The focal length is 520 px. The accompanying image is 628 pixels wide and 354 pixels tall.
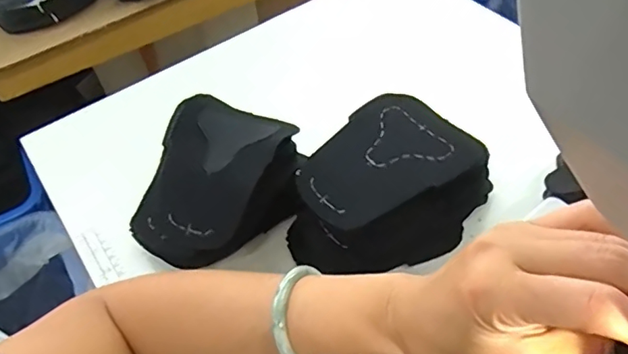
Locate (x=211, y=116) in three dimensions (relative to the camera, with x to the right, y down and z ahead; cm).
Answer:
(-8.6, -5.1, 43.6)

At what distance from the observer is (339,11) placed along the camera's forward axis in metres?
0.835

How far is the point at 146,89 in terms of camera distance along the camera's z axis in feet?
2.029

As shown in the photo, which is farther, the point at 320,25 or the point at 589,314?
the point at 320,25

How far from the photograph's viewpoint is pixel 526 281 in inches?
7.67

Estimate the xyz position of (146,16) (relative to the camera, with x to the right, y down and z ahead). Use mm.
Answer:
(-221, -212, 690)

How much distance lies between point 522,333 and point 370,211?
177 mm

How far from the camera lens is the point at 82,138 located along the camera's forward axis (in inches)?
24.14

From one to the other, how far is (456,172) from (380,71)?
566 mm

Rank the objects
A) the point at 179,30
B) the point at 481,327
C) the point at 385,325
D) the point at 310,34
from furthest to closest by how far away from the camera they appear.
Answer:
the point at 310,34, the point at 179,30, the point at 385,325, the point at 481,327

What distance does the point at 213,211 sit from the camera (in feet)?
1.327

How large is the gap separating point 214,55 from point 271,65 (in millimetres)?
184

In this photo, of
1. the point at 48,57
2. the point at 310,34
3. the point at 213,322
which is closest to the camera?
the point at 213,322

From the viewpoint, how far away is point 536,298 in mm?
189

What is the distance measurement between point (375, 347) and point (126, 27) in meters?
0.575

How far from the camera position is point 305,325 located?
0.287 metres

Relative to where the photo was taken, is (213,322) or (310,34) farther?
(310,34)

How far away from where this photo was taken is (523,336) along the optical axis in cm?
21.5

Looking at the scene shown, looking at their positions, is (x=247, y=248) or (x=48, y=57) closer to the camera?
(x=247, y=248)

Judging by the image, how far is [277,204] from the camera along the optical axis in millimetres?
442

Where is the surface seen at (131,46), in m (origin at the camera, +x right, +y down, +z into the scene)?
(-0.248, -0.177, 0.708)

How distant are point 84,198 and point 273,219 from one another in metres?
0.346

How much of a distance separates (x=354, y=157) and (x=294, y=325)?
0.533 feet
